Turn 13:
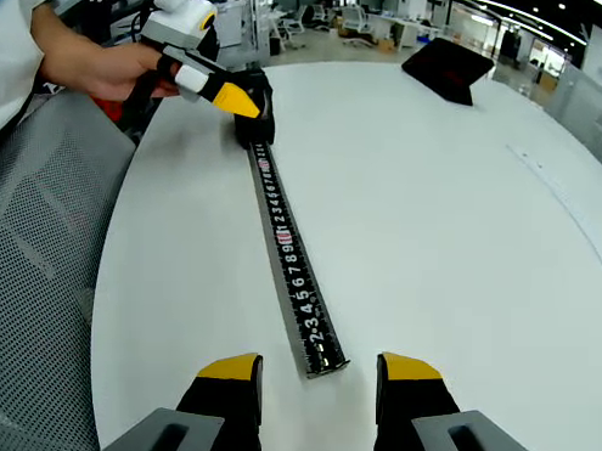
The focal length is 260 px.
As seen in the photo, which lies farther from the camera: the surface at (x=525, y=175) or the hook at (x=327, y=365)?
surface at (x=525, y=175)
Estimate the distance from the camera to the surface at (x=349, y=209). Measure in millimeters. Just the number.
228
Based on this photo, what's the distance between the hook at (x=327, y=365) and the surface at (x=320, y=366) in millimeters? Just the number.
4
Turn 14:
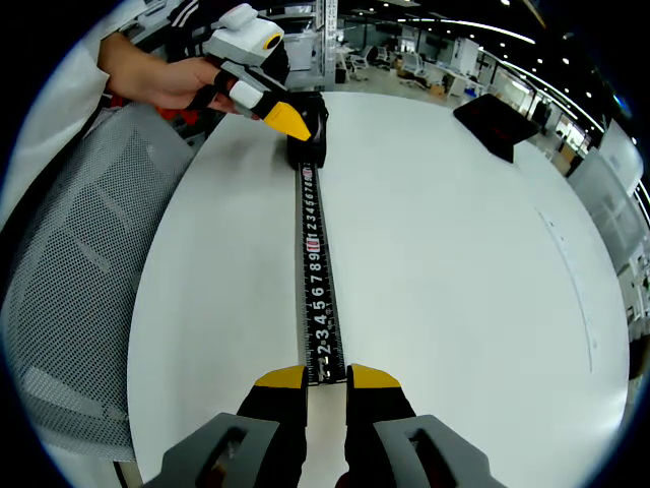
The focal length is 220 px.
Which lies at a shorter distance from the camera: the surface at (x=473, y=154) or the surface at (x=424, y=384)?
surface at (x=424, y=384)
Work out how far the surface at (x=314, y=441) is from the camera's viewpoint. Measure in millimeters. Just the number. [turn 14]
105
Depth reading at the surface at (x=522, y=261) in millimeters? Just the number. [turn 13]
184
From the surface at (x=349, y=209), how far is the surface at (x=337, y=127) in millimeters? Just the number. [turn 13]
151
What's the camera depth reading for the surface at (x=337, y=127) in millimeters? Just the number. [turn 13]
323
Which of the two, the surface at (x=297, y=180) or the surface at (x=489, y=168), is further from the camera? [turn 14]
surface at (x=489, y=168)
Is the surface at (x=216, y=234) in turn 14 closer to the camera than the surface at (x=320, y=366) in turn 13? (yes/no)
No
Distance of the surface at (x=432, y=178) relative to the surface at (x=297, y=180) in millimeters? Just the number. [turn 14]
173
